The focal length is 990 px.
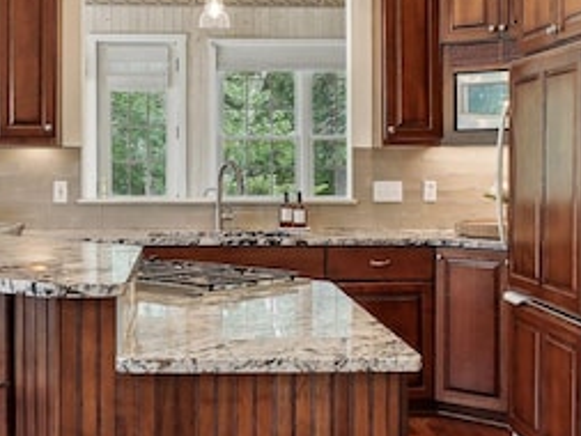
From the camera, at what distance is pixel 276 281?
3048mm

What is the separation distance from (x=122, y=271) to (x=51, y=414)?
0.38 m

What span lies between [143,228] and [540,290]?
2339 millimetres

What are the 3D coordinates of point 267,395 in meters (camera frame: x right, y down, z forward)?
(-0.05, 0.38, 2.15)

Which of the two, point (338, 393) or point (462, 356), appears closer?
point (338, 393)

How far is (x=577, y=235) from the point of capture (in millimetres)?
3698

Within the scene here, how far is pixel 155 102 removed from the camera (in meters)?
9.42

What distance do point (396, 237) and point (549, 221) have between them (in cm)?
119

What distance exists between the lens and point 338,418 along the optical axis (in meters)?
2.15

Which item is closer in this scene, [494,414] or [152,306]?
[152,306]

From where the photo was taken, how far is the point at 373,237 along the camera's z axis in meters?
5.00

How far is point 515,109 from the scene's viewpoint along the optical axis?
430 cm

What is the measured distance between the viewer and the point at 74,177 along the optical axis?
5.52m

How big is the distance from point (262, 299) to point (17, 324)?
683 millimetres

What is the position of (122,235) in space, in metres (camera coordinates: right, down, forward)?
(-0.88, 0.09, 5.13)

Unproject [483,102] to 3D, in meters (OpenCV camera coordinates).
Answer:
(1.00, -0.61, 5.26)

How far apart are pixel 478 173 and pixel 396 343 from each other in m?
3.59

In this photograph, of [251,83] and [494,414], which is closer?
[494,414]

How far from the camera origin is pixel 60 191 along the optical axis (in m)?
5.51

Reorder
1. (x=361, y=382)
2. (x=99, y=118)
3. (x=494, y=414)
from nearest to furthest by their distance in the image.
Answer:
(x=361, y=382), (x=494, y=414), (x=99, y=118)

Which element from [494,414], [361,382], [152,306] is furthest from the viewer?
[494,414]

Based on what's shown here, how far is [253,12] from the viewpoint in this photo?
9570 millimetres

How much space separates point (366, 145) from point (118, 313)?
3579mm
